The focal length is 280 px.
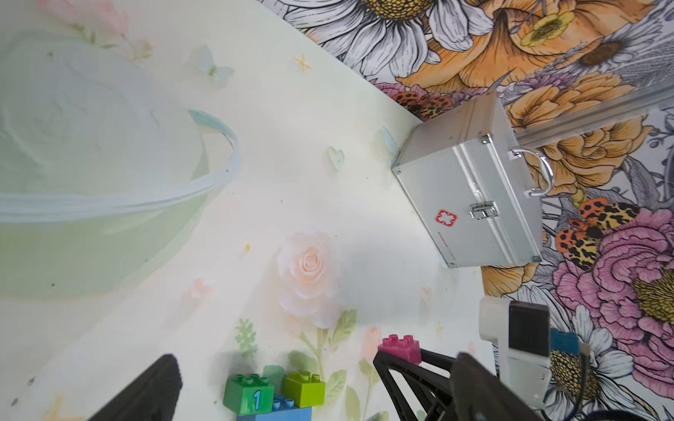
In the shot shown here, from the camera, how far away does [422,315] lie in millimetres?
508

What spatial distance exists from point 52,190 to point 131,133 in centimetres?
7.2

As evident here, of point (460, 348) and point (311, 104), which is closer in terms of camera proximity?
point (311, 104)

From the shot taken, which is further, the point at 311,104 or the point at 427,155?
the point at 427,155

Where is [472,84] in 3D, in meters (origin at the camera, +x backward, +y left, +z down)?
(-0.585, -0.270, -0.237)

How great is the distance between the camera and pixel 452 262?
1.986 ft

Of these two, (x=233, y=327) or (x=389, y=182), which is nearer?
(x=233, y=327)

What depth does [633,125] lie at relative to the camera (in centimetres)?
65.3

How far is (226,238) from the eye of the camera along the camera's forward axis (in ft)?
0.916

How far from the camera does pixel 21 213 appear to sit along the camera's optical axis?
0.178 m

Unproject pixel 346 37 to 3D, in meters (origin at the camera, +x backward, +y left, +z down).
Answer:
(-0.459, -0.014, -0.262)

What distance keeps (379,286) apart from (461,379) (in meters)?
0.346

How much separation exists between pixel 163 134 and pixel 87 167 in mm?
67

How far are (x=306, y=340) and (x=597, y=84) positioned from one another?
739 millimetres

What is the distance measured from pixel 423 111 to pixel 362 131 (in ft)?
0.802

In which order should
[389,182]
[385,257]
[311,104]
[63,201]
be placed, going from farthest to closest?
1. [389,182]
2. [385,257]
3. [311,104]
4. [63,201]

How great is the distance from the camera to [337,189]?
41.5 centimetres

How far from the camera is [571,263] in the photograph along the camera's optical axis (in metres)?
0.687

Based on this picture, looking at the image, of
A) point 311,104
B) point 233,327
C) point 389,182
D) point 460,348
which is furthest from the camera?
point 460,348

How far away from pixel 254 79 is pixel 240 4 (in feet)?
0.318

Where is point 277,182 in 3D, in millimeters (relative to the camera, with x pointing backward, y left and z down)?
(-339, 73, -32)

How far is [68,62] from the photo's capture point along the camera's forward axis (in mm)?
213

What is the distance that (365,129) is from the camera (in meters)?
0.500
